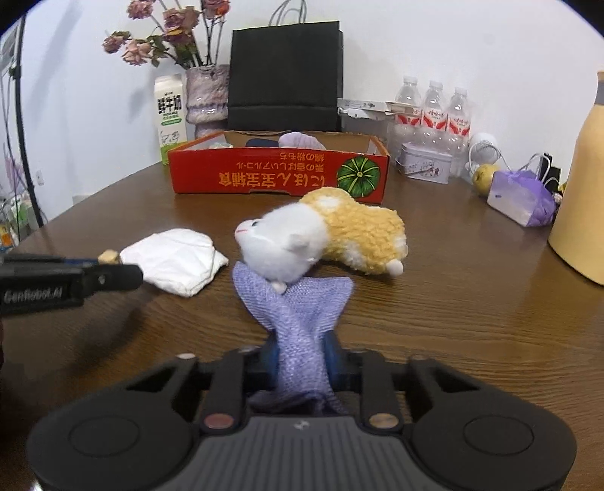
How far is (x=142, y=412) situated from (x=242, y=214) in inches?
11.97

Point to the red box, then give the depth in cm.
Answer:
[279, 176], 37.3 cm

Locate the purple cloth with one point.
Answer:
[298,302]

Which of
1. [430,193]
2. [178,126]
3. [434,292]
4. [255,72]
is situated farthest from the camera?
[178,126]

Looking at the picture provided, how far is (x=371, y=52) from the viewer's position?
0.497 m

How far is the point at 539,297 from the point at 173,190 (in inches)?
21.07

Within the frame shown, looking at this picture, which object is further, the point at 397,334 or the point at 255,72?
the point at 255,72

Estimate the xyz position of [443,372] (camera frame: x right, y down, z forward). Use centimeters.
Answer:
(4.4, 3.1, 7.6)

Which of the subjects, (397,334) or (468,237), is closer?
(397,334)

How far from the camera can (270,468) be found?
0.042 meters

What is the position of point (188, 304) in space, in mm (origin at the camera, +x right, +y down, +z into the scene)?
(-88, 24, 202)

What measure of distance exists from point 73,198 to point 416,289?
4.848ft

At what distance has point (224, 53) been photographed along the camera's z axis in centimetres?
56.2

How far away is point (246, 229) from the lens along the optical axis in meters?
0.198

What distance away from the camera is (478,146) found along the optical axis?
49.4cm

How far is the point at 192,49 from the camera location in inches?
18.03

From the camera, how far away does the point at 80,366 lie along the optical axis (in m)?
0.142

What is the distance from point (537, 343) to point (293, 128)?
1.876 feet

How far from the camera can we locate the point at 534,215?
13.58 inches

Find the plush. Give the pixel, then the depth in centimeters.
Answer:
(325,236), 20.8 centimeters
